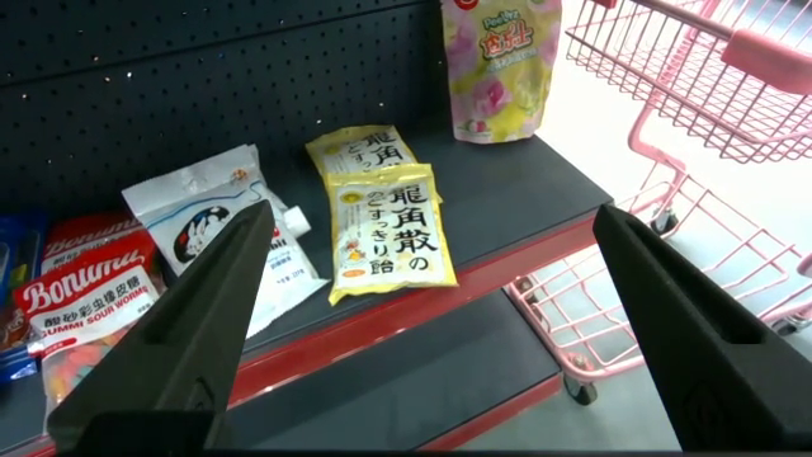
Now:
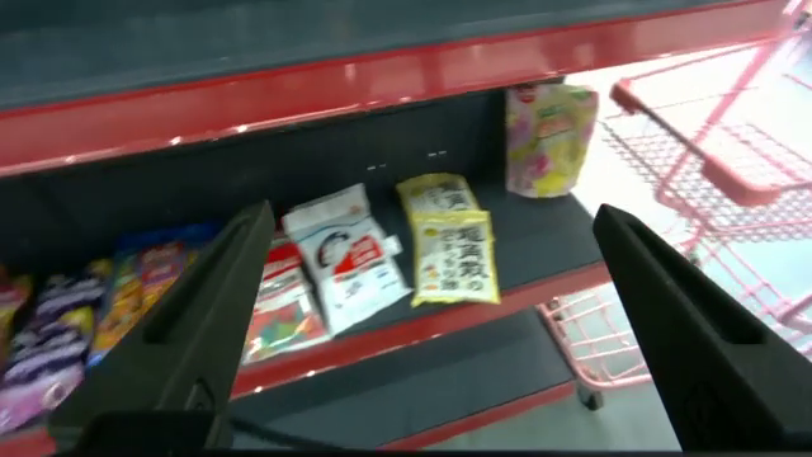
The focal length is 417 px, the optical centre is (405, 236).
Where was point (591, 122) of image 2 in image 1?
[554, 34]
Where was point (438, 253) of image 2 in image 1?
[363, 224]
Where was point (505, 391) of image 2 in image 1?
[480, 399]
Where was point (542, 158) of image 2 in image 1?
[494, 86]
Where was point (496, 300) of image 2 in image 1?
[452, 281]
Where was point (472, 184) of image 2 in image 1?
[407, 135]
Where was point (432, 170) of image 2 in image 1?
[352, 123]
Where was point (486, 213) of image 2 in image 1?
[427, 167]
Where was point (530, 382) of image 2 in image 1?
[510, 383]
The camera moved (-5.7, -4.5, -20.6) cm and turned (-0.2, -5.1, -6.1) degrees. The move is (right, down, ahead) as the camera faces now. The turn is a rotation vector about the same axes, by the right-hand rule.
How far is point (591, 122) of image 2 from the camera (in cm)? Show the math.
Same point in image 1: (554, 34)
Lens distortion: small
Corrected for the turn = (554, 34) rotated by (0.2, 5.1, 6.1) degrees = (620, 44)
Shift in y = 44 - 122 = -78 px
Pixels from centre = 44 - 236 = -192 px
Depth = (focal length × move down - pixels from centre × move ahead) / shift = (417 × (-4.5) - (-192) × (-20.6)) / (-78) = (-1876.5 - 3955.2) / (-78) = -5831.7 / (-78) = 74.8 cm
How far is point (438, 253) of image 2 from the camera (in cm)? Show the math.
Same point in image 1: (363, 224)
Lens distortion: small
Corrected for the turn = (363, 224) rotated by (0.2, 5.1, 6.1) degrees = (402, 220)
Shift in x = 402 - 438 = -36 px
Pixels from centre = 402 - 405 = -3 px
Depth = (focal length × move right - pixels from centre × move ahead) / shift = (417 × (-5.7) - (-3) × (-20.6)) / (-36) = (-2376.9 - 61.8) / (-36) = -2438.7 / (-36) = 67.7 cm
